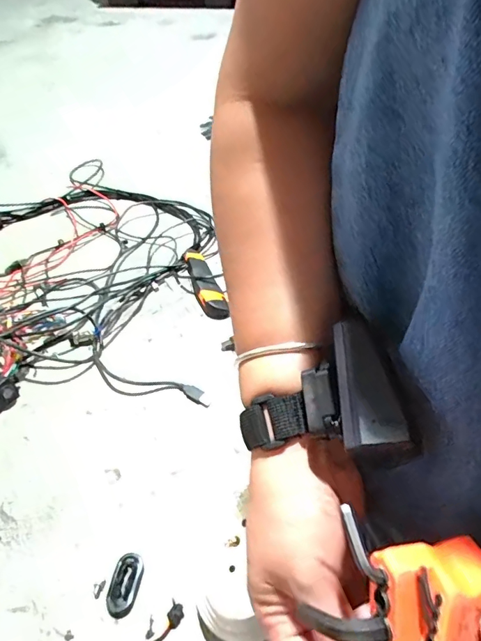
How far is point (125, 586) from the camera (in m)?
0.42
